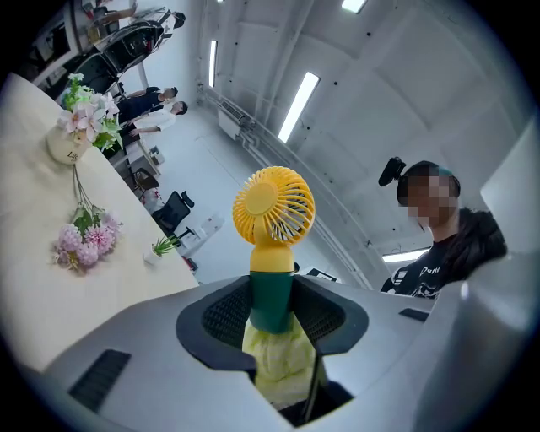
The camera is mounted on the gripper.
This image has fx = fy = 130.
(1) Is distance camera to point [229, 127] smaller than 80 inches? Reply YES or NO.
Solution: NO
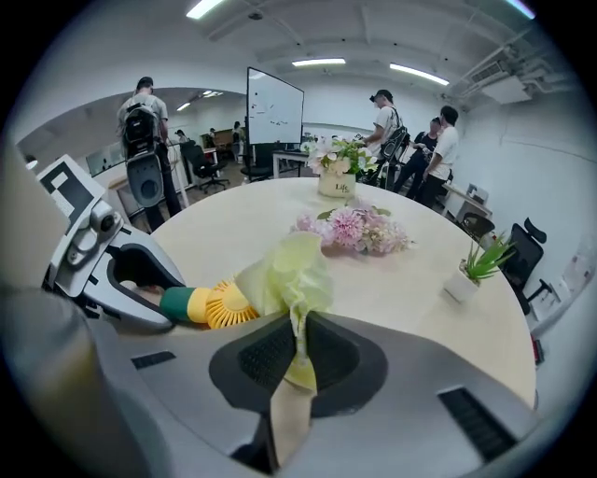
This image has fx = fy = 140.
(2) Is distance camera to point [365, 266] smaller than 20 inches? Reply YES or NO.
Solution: YES
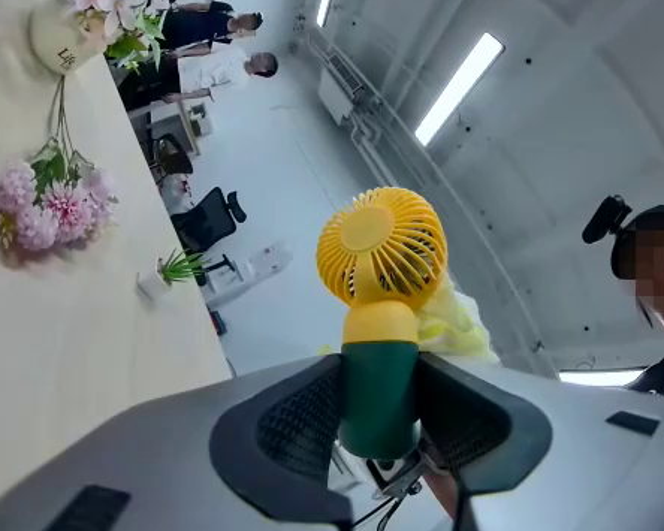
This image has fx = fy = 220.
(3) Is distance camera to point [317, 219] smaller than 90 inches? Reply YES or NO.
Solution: NO
